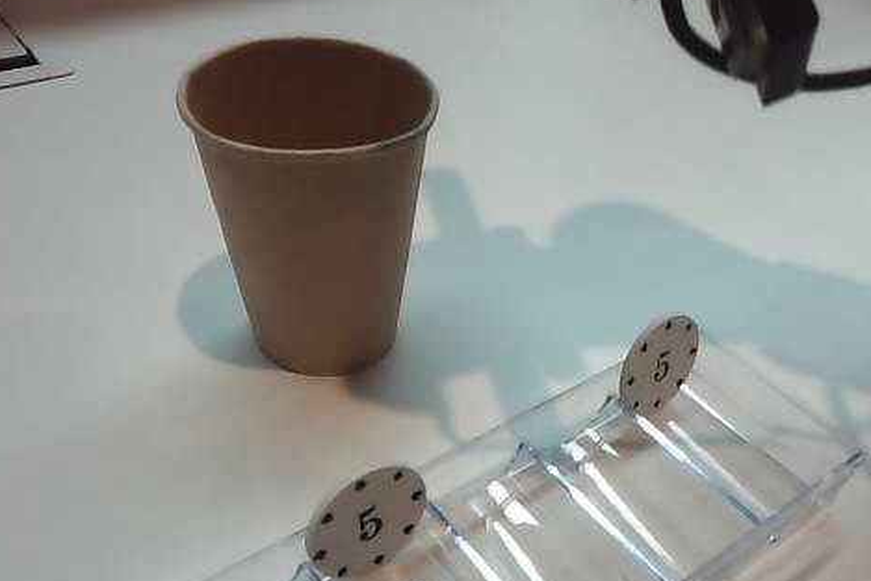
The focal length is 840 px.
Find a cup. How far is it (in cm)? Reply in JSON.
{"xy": [309, 127], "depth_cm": 28.1}
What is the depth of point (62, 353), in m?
0.292
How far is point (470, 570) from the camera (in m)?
0.249
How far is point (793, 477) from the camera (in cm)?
29.1
